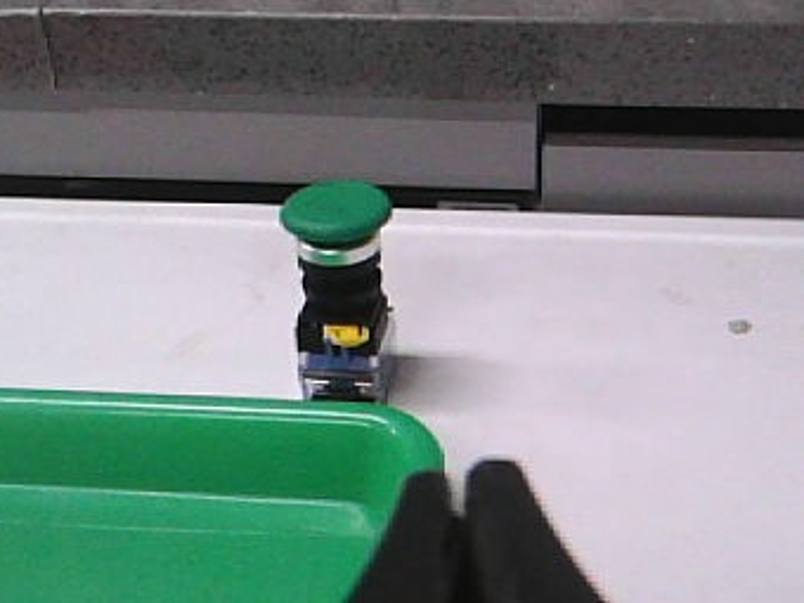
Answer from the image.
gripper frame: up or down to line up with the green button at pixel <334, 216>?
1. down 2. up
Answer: 1.
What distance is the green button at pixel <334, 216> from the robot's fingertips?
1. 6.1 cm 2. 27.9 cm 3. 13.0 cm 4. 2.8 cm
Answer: 2.
